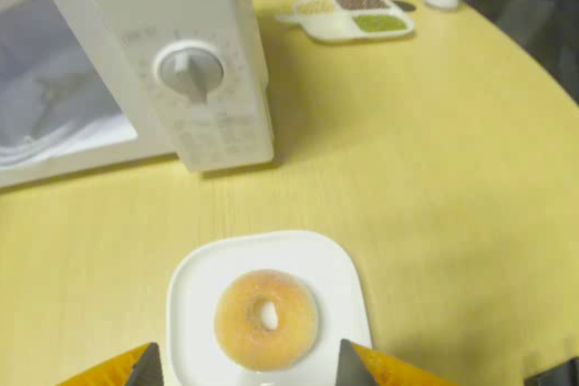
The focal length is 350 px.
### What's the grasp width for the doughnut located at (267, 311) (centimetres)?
7.0 cm

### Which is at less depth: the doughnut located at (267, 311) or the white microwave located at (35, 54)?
The doughnut

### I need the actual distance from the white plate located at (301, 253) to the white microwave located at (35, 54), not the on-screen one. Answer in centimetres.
45.8 cm

